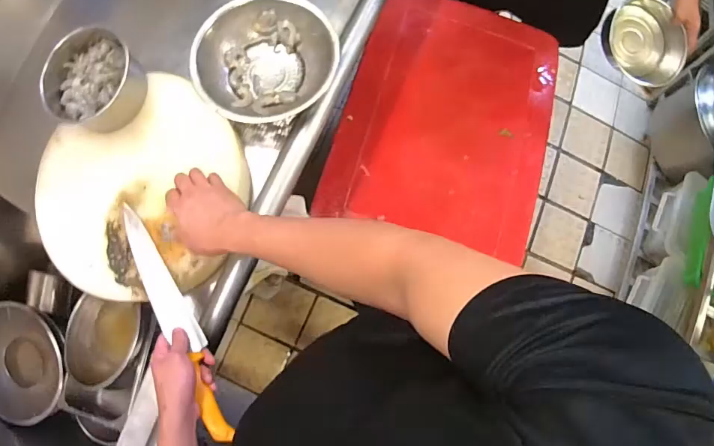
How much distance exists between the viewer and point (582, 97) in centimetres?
160.8

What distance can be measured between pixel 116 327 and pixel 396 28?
0.943m

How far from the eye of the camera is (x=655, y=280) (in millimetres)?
1187

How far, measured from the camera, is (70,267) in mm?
619

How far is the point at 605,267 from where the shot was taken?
1.497 meters

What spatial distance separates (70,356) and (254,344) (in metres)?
0.683

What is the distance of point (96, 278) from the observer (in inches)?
24.19

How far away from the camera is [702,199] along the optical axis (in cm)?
114.6

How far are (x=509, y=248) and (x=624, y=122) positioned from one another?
41.07 inches

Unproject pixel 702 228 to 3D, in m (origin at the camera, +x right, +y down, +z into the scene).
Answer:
(1.048, 0.028, 1.113)

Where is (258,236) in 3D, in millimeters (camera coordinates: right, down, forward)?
(-108, 15, 503)

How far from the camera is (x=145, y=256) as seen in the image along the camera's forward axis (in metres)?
0.614

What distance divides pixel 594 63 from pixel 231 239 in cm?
168.3

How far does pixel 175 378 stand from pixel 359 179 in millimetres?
586

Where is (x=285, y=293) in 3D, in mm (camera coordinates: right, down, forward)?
(-230, 228, 1471)

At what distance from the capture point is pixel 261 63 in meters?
0.747

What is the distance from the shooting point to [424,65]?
1.017 meters

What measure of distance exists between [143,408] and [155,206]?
364 mm
